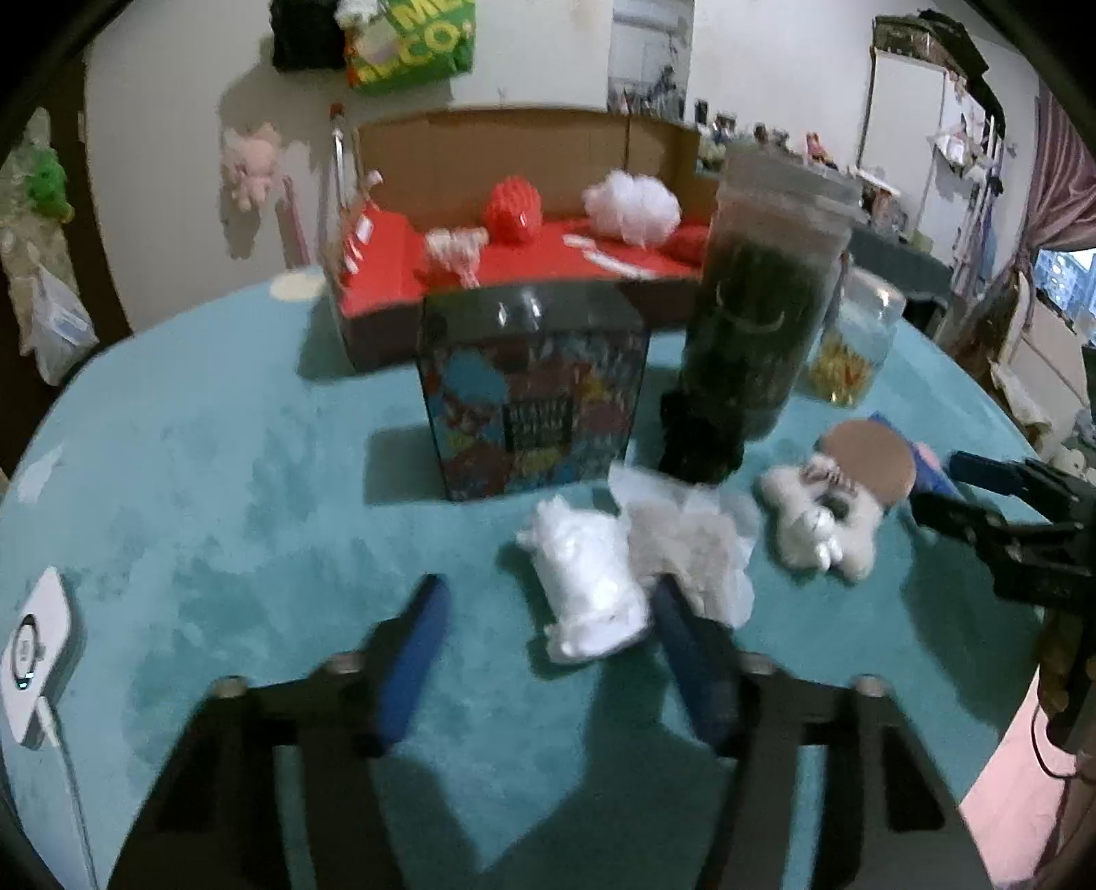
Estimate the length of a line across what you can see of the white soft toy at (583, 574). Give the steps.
Physical size: about 2.6 cm
Edges: (541, 586), (629, 562)
Size in pixels = sqrt((629 - 541)^2 + (586 - 562)^2) = 91 px
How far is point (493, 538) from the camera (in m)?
0.14
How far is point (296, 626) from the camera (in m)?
0.11
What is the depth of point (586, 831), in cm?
8.0
